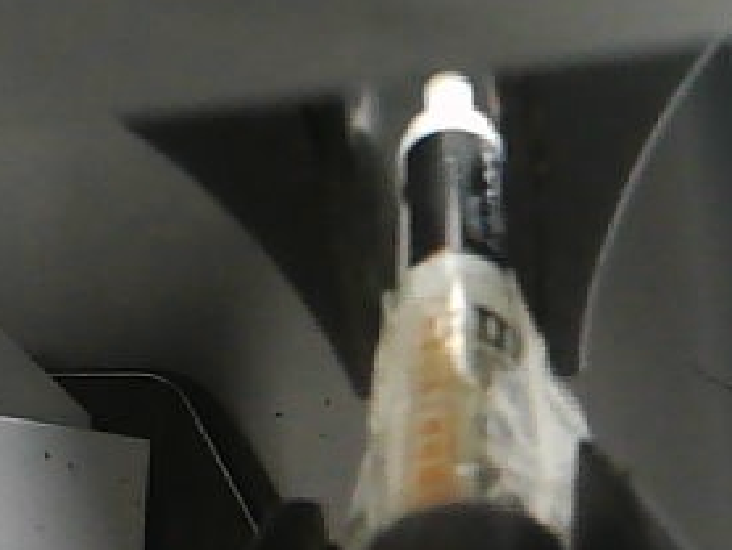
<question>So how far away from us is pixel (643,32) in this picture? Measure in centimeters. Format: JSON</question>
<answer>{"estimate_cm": 9.1}</answer>
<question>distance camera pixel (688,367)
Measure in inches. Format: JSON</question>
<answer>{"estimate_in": 45.7}</answer>
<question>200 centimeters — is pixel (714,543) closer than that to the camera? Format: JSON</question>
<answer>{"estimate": true}</answer>
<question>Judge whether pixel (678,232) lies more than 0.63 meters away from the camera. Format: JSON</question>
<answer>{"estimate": true}</answer>
